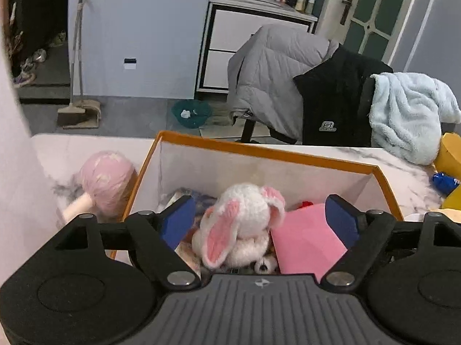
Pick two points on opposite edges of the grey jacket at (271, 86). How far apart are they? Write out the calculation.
Physical span ~ 33.3 cm
Edge pixels: (259, 121), (292, 29)
Apparent span = sqrt((292 - 259)**2 + (121 - 29)**2) = 98 px
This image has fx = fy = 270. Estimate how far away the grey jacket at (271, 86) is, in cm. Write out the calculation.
Distance from the camera = focal length * physical span / apparent span = 270 * 33.3 / 98 = 91.7 cm
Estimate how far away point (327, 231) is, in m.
0.27
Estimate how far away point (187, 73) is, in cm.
177.1
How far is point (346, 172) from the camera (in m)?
0.35
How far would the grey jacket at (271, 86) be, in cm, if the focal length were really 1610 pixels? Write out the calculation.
Distance from the camera = focal length * physical span / apparent span = 1610 * 33.3 / 98 = 547.1 cm
